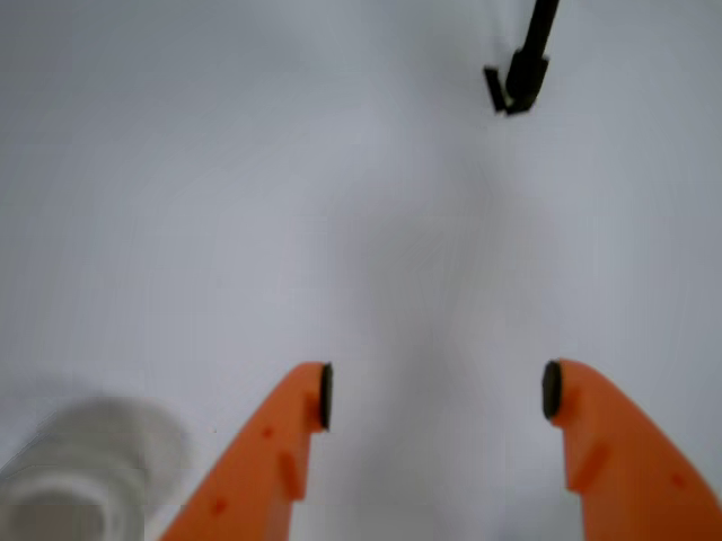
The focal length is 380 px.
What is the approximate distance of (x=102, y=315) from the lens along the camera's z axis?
117 mm

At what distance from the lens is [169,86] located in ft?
0.409

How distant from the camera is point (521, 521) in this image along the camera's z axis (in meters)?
0.174

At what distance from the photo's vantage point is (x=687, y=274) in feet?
0.691

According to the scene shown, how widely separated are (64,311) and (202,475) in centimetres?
6.6

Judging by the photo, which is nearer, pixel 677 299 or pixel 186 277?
pixel 186 277

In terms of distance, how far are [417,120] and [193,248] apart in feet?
0.323

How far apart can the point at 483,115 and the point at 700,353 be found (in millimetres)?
184

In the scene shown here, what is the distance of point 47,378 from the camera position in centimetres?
11.2

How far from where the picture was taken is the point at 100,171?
0.117m

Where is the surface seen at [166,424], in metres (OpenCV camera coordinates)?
(-0.066, 0.047, 0.123)

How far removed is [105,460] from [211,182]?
93mm

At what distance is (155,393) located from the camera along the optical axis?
0.122 metres

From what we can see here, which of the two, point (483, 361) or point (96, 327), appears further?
point (483, 361)

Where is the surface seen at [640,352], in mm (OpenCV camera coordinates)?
(137, 39, 198)

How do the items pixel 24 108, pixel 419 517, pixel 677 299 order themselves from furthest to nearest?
pixel 677 299 > pixel 419 517 > pixel 24 108

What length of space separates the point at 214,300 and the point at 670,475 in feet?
0.404

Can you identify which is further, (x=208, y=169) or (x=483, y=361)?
(x=483, y=361)

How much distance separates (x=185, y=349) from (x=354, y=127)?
0.099 metres

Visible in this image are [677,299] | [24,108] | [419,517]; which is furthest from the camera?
[677,299]

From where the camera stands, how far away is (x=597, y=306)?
187 mm

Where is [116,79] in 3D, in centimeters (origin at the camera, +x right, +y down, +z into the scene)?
(-8.0, -6.2, 11.9)

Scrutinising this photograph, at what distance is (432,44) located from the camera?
159 millimetres
